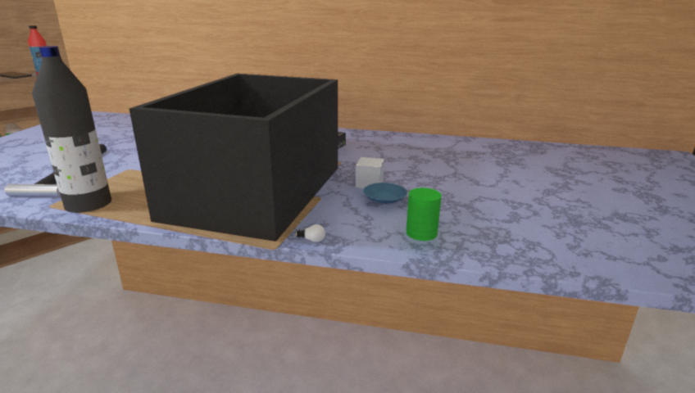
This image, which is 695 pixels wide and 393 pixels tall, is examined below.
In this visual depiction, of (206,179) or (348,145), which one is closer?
(206,179)

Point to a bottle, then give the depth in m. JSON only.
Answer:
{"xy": [70, 135], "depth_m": 0.838}

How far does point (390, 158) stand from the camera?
3.974 feet

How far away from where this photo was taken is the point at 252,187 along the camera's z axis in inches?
30.36

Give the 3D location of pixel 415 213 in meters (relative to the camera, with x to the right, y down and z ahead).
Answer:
(0.121, 0.030, 0.797)

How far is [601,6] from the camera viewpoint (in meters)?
1.19

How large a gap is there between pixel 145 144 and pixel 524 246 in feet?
2.27

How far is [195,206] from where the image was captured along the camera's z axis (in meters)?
0.82

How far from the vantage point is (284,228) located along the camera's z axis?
0.84 meters

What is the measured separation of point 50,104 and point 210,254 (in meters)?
1.07

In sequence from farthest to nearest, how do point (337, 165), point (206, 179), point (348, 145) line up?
point (348, 145), point (337, 165), point (206, 179)

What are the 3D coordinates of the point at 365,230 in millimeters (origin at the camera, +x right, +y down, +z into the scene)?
(35, 64, 847)

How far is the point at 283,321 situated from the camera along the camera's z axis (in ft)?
5.91

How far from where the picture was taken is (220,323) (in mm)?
1785

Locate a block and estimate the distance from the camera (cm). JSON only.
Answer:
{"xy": [369, 171], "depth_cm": 100.6}

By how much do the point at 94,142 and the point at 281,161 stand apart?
1.292 feet

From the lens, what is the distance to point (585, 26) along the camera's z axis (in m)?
1.22

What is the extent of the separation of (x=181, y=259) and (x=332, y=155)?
105.8 centimetres

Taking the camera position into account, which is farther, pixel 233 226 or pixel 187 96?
pixel 187 96

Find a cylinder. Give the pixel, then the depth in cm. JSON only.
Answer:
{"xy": [423, 214], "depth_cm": 79.1}

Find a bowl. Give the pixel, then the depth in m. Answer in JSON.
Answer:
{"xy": [385, 192], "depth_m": 0.995}
